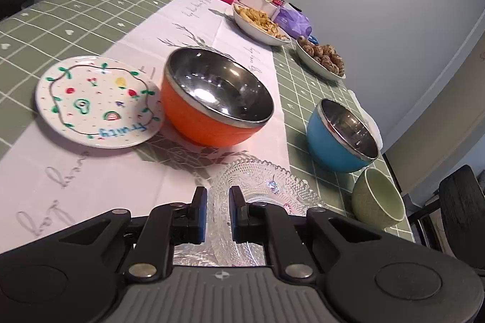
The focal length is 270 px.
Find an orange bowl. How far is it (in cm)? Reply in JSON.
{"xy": [217, 116], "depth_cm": 23.9}
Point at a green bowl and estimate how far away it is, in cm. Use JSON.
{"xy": [377, 204], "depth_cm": 29.6}
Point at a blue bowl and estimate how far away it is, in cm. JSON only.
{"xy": [342, 144], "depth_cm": 33.5}
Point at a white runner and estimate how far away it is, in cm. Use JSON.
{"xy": [50, 183], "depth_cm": 18.5}
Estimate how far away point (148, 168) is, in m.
0.247
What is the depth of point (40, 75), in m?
0.255
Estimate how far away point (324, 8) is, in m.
1.062
